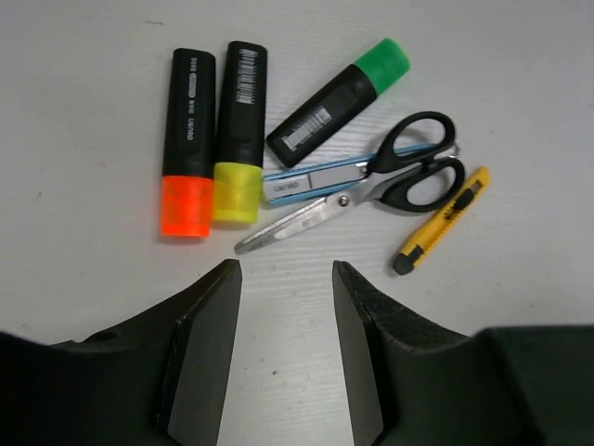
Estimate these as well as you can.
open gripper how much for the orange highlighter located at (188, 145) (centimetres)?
It's about 2.6cm across.
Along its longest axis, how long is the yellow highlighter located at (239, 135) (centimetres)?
It's about 10.6cm long.
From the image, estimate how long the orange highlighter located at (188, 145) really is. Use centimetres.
Roughly 10.4cm at its longest.
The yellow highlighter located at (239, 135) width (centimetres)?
About 2.5cm, judging by the image.
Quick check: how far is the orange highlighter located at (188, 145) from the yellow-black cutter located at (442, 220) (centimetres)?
Looks like 16.8cm.
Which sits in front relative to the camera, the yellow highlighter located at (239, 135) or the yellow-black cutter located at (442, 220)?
The yellow highlighter sits closer.
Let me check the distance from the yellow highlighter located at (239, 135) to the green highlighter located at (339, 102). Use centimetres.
That's roughly 6.4cm.
